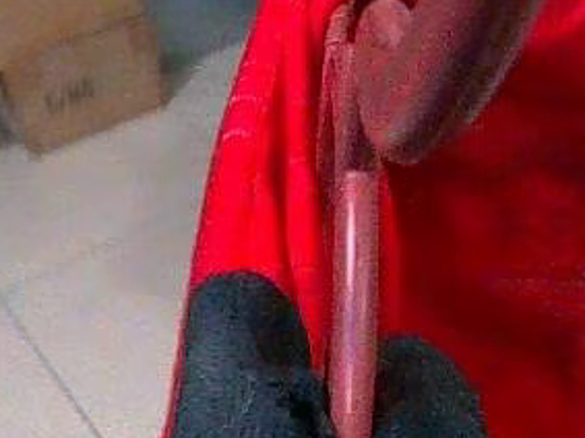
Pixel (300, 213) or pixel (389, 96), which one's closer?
pixel (389, 96)

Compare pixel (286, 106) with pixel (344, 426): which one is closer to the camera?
pixel (344, 426)

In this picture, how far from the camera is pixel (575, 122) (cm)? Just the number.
13.7

